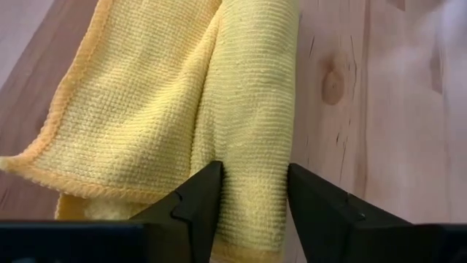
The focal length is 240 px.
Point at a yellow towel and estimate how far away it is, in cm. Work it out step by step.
Pixel: (255, 146)
Endpoints: (45, 120), (292, 133)
Apparent size = √((292 − 45)² + (133 − 120)²) = 247 px
True size ≈ 9.6 cm
Distance = focal length × true size ÷ apparent size = 240 × 9.6 ÷ 247 = 9.3 cm
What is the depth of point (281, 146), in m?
0.100
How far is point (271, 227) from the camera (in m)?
0.091
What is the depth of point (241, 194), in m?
0.095
